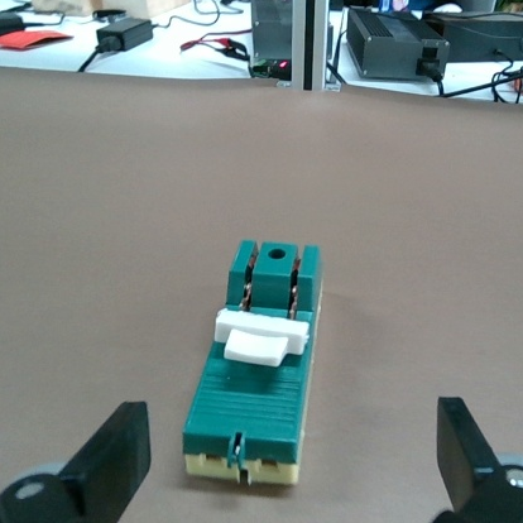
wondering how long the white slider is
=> Physically, the white slider is about 37 mm in length.
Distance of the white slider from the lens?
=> The camera sees the white slider at a depth of 196 mm.
